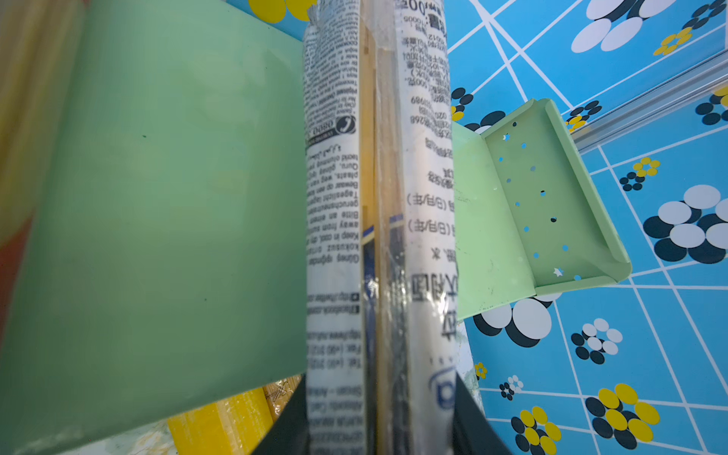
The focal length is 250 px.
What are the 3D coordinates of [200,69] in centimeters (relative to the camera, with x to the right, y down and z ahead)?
(-9.1, -6.6, 12.8)

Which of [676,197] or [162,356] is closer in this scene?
[162,356]

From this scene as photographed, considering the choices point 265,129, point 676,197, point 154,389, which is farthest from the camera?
point 676,197

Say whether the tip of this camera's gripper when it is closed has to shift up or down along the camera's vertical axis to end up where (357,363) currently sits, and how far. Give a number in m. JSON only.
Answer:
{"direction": "up", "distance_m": 0.020}

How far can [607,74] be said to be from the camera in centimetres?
38.2

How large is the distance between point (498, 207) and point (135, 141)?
0.306 m

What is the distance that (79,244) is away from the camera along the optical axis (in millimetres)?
83

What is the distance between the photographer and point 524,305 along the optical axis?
567 mm

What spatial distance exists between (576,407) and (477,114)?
0.536 m

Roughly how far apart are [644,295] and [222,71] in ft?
2.086

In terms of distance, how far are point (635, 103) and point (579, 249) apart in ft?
1.171

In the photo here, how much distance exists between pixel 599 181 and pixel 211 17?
0.621m

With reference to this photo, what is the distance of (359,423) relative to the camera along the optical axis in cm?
5.4

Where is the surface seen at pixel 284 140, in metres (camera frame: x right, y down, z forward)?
(-0.055, -0.038, 0.145)

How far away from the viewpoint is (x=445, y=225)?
0.232 ft

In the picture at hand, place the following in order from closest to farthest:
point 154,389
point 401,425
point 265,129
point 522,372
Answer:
point 401,425 → point 154,389 → point 265,129 → point 522,372

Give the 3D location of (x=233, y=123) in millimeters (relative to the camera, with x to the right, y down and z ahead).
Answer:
(-75, -42, 129)

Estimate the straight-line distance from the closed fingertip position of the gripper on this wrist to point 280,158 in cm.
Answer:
10.5

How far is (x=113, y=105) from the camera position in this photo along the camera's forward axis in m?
0.101

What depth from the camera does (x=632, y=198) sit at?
0.451 metres

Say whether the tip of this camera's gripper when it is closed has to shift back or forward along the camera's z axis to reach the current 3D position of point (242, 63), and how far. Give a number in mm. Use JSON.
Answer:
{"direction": "forward", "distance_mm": 51}

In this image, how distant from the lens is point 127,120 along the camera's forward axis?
0.334 ft

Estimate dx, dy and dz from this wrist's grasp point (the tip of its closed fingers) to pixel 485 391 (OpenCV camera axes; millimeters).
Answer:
(250, 349, 510)

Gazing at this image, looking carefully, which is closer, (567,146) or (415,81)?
(415,81)

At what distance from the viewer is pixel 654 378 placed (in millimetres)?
408

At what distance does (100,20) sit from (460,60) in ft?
1.078

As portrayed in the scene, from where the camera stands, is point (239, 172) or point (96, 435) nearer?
point (96, 435)
